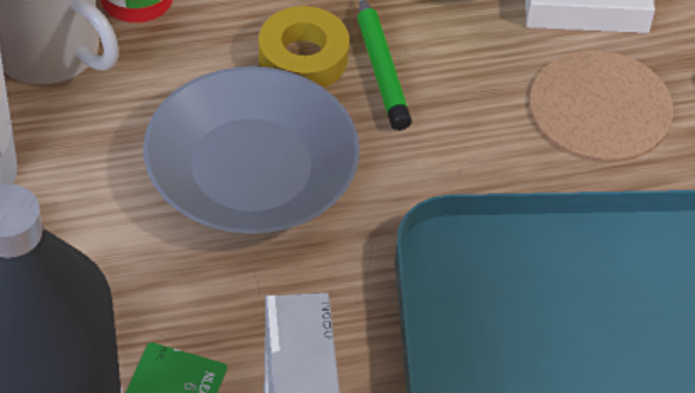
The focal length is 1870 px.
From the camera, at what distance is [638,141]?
129.1 centimetres

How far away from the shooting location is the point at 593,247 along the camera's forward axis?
4.048ft

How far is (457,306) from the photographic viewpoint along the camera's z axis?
1199 mm

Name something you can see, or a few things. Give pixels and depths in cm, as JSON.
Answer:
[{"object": "marker", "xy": [383, 68], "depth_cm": 130.8}]

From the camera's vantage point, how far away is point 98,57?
1284 millimetres

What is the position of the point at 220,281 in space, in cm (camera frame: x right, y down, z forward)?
(-8.2, 5.5, 120.7)

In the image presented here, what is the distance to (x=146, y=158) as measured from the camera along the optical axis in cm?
123.9

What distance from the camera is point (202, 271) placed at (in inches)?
47.68

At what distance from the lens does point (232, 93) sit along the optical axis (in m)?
1.289

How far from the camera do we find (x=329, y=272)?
121.5cm
